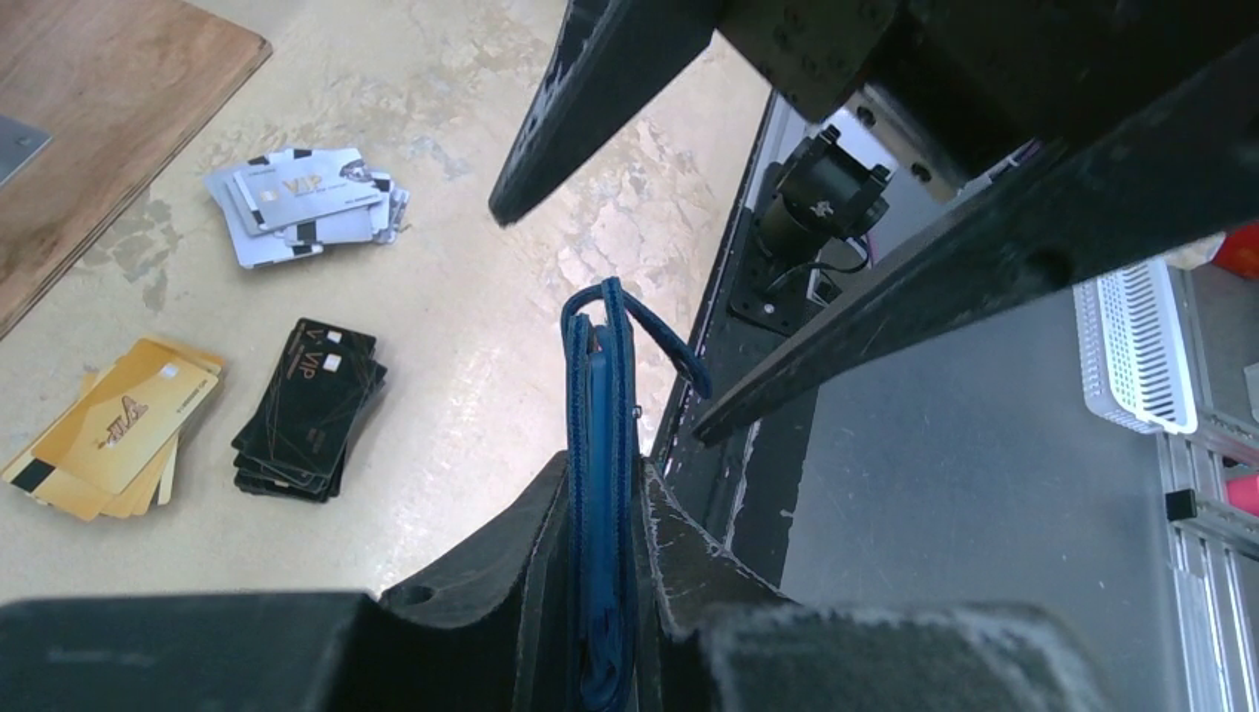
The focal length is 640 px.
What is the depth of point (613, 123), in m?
0.155
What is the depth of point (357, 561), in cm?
41.2
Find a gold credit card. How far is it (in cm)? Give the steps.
Position in the image: (119, 423)
Opposite edges: (95, 385), (158, 448)
Apparent span = sqrt((158 - 95)**2 + (448 - 385)**2) = 89 px
True span ~ 5.5 cm
Depth = focal length * true span / apparent span = 640 * 5.5 / 89 = 39.6 cm
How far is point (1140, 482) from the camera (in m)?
0.647
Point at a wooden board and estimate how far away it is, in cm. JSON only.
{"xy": [123, 70], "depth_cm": 49.2}
